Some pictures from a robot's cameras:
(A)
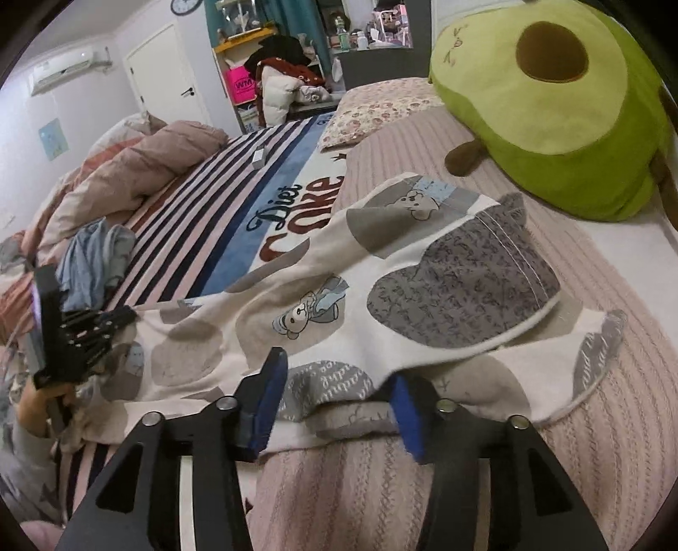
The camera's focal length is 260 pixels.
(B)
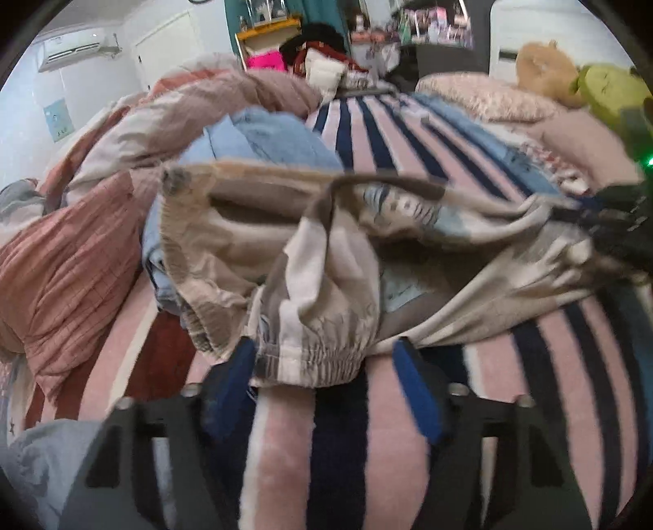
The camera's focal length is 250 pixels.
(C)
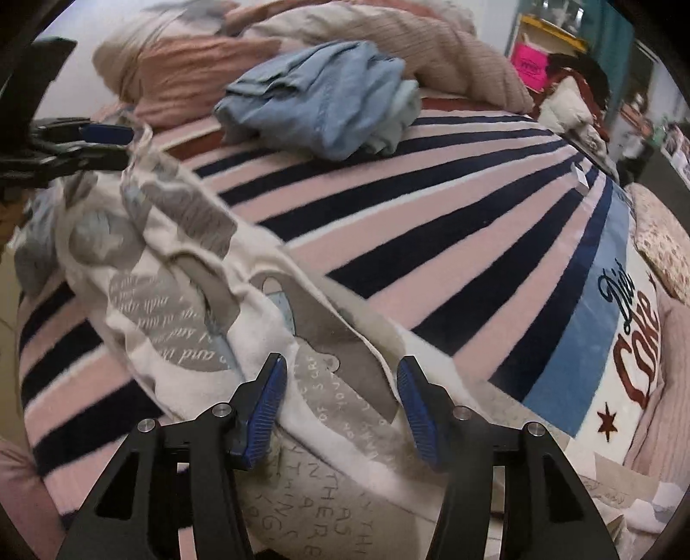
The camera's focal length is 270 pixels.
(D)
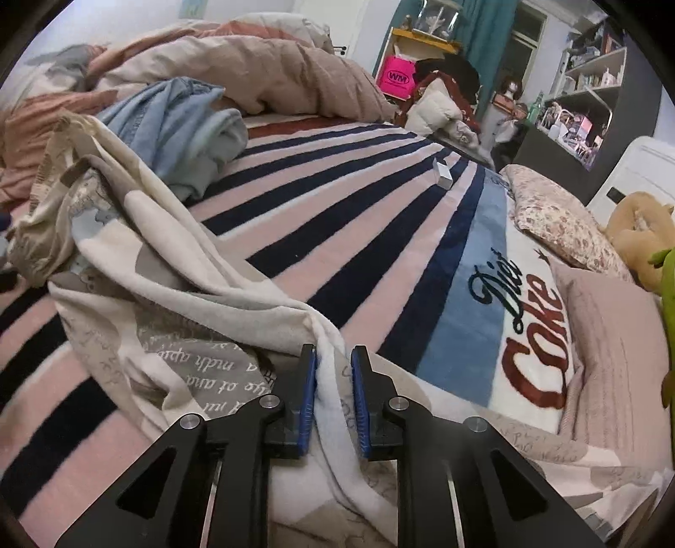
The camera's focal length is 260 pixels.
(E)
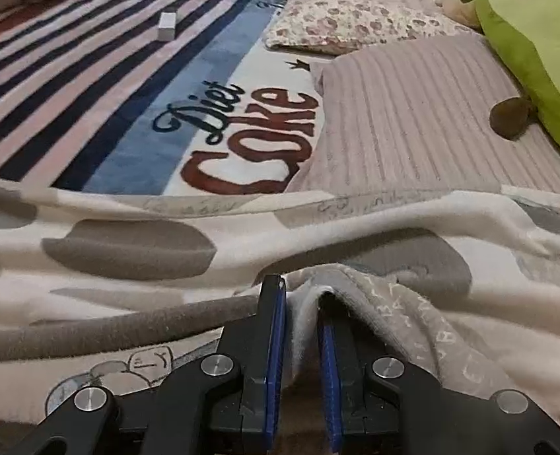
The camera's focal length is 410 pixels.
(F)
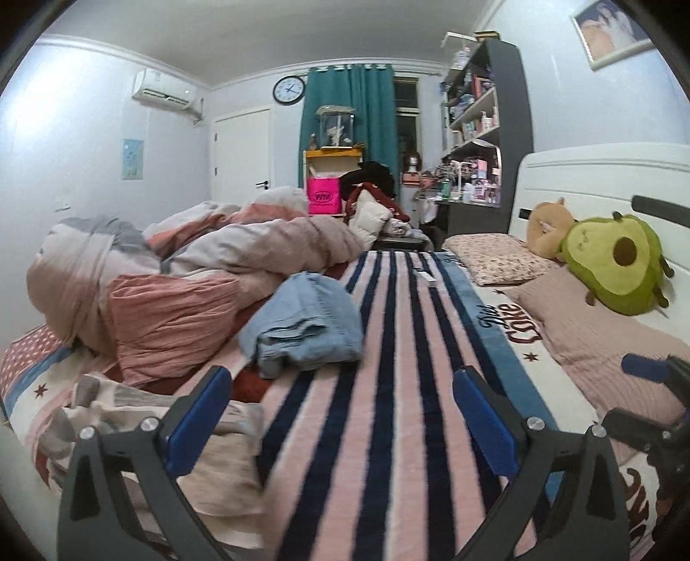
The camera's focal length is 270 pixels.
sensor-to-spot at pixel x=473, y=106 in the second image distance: 0.503 m
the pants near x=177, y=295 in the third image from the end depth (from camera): 0.122 m
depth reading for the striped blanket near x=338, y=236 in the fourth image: 0.259 m
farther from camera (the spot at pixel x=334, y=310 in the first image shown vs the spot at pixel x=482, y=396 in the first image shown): the spot at pixel x=334, y=310 in the first image shown
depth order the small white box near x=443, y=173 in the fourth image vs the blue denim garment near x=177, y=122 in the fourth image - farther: the small white box
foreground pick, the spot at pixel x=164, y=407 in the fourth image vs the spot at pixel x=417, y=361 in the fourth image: the spot at pixel x=164, y=407 in the fourth image
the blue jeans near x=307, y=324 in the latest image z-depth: 0.451 m
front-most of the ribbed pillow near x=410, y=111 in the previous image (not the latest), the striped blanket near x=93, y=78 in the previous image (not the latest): the ribbed pillow
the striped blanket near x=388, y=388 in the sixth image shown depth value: 0.417 m
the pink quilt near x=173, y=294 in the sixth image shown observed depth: 0.429 m
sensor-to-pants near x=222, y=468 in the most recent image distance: 0.166 m
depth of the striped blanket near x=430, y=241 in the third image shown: 0.215 m
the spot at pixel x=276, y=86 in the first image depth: 1.305 m
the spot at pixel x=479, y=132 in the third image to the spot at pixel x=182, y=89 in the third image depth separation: 0.106 m
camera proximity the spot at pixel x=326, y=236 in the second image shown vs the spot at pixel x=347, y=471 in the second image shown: the spot at pixel x=347, y=471 in the second image shown
